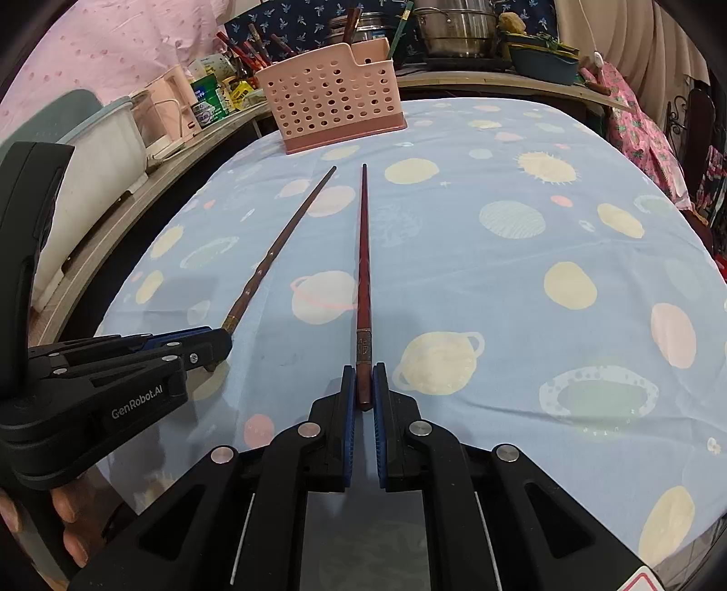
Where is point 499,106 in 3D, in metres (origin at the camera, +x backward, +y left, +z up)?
(-0.365, -0.238, 0.353)

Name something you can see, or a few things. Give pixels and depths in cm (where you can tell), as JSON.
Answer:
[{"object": "red chopstick", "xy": [363, 254], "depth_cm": 18.0}, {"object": "basin", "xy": [543, 59]}]

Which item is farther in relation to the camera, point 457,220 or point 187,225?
point 187,225

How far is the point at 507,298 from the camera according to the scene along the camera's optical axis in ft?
0.450

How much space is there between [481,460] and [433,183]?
0.709 ft

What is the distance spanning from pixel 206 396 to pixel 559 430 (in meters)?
0.185

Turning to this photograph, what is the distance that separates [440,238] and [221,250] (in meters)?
0.195

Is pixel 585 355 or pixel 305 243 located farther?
pixel 305 243

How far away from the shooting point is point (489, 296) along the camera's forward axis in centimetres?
14.1

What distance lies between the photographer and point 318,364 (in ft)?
0.460

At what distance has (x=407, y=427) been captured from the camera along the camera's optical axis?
0.075 metres

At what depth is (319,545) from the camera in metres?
0.083

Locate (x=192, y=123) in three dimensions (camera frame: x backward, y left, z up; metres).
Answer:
(-0.576, 0.503, 0.530)

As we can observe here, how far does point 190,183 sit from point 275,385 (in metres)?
0.474

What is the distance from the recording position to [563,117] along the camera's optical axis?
1.038 feet

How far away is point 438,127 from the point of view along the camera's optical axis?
0.316m

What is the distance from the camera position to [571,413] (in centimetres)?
9.2

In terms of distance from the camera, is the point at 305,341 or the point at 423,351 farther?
the point at 305,341
